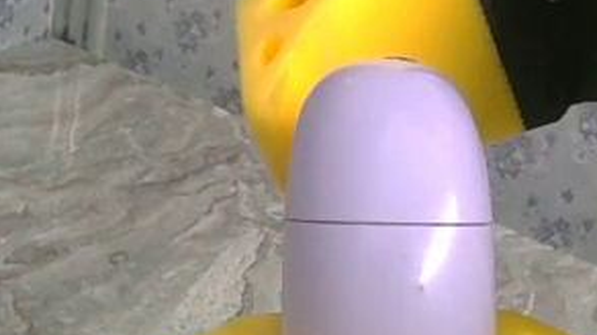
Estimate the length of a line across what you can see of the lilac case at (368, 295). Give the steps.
Real span ≈ 2.0 cm
Endpoints: (283, 295), (495, 295)
Span in pixels = 495 − 283 = 212 px
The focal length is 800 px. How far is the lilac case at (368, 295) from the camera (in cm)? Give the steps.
Depth = focal length × real span ÷ span in pixels = 800 × 2.0 ÷ 212 = 7.5 cm
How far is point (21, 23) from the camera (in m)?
0.815
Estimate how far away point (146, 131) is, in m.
0.690
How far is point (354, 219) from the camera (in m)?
0.072
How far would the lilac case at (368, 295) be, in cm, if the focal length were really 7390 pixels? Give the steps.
Depth = focal length × real span ÷ span in pixels = 7390 × 2.0 ÷ 212 = 69.7 cm
